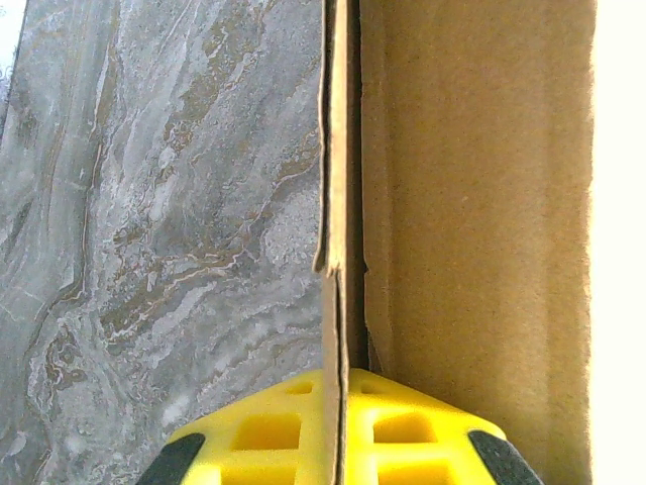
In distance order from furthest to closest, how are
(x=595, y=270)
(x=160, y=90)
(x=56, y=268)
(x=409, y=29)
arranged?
1. (x=56, y=268)
2. (x=160, y=90)
3. (x=409, y=29)
4. (x=595, y=270)

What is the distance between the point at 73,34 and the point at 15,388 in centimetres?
31.2

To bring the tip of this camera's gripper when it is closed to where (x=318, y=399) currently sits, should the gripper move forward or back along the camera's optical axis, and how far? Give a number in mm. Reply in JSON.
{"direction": "back", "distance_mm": 18}

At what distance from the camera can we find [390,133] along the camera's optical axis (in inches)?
3.41

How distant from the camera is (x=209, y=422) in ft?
0.220

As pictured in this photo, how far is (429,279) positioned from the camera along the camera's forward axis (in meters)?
0.079

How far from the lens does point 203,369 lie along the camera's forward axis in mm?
282

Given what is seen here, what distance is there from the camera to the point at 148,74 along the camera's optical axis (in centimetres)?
30.3

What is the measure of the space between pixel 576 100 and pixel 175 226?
0.277 metres

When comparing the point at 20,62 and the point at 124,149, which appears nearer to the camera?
the point at 124,149

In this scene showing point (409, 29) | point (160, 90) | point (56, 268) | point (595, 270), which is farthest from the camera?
point (56, 268)

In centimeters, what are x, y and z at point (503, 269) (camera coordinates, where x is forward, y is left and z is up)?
(6.8, -3.0, -0.4)

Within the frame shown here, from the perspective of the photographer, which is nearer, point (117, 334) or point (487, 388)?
point (487, 388)

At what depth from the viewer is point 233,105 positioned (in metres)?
0.277

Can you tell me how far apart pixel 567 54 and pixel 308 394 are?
74 millimetres

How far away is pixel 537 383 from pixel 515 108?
0.151 feet

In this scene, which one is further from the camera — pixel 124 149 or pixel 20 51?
pixel 20 51

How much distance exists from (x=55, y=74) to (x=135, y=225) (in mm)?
162

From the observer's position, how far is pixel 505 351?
2.68 inches

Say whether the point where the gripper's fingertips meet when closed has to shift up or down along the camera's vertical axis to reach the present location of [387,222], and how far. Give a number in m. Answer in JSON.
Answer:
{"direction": "up", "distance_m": 0.040}

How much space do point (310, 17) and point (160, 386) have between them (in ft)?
0.925

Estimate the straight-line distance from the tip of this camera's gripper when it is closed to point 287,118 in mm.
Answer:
209

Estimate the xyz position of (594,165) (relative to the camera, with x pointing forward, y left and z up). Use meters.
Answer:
(0.061, -0.041, 0.012)

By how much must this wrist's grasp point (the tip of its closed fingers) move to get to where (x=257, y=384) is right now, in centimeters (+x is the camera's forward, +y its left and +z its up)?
(17.5, 4.9, -6.1)

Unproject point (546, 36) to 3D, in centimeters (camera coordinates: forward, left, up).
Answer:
(6.3, -3.5, 3.3)

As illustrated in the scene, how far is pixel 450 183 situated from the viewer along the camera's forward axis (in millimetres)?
75

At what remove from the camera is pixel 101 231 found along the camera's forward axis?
0.317m
